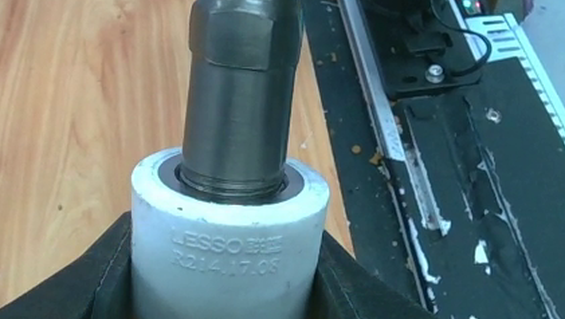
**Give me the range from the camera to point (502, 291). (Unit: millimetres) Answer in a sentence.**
Its depth is about 350 mm.

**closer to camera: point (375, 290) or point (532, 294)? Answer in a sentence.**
Point (375, 290) is nearer the lens.

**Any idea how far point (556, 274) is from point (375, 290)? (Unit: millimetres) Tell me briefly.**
291 mm or so.

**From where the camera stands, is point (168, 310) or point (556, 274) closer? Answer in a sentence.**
Point (168, 310) is nearer.

